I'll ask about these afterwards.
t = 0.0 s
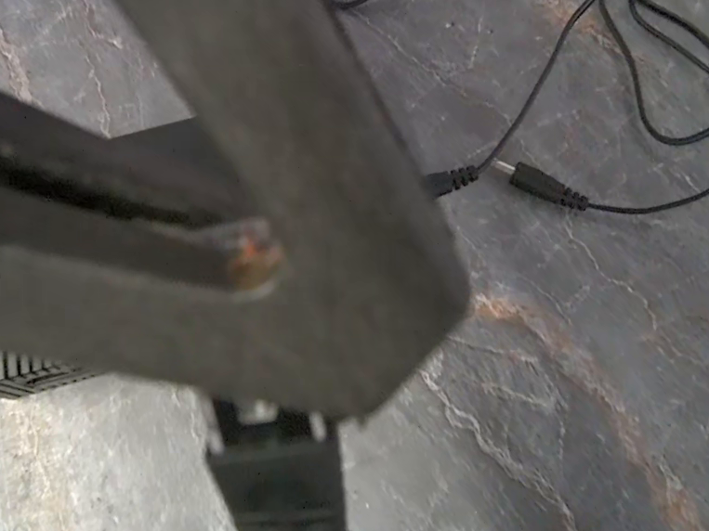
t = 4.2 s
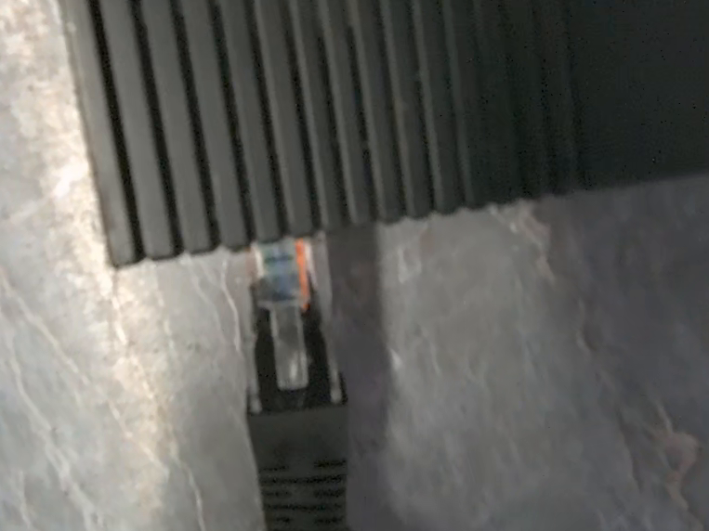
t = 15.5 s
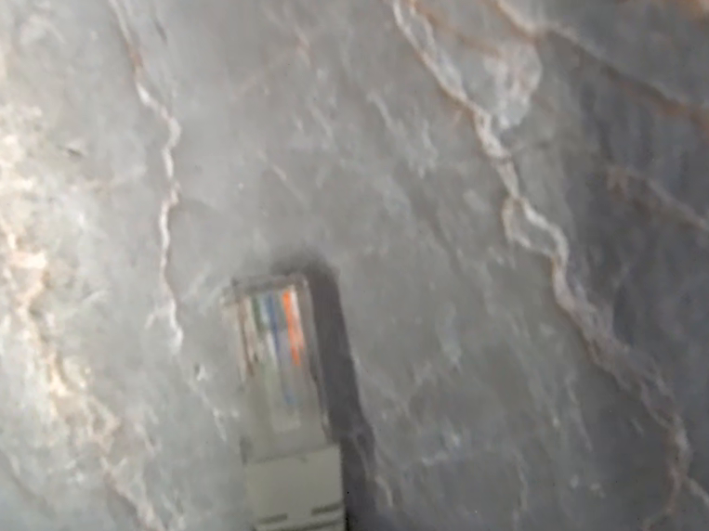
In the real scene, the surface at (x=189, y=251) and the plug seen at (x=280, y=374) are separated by 2.0 centimeters, point to point.
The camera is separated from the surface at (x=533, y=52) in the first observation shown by 24.1 centimeters.
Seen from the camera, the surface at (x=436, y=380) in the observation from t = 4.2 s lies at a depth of 9.9 centimeters.
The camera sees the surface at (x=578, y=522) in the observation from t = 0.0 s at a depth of 20.1 centimeters.
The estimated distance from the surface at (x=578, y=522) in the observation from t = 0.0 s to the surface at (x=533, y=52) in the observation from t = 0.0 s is 15.3 centimeters.
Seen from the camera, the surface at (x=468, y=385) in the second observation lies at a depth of 9.9 centimeters.
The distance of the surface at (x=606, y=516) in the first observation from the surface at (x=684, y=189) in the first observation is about 10.7 centimeters.
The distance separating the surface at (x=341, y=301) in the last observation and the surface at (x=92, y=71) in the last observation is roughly 4.5 centimeters.
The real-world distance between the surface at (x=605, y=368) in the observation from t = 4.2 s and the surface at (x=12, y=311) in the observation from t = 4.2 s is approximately 9.1 centimeters.
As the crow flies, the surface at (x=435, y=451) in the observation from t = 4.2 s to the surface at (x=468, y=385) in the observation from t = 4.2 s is 1.1 centimeters.
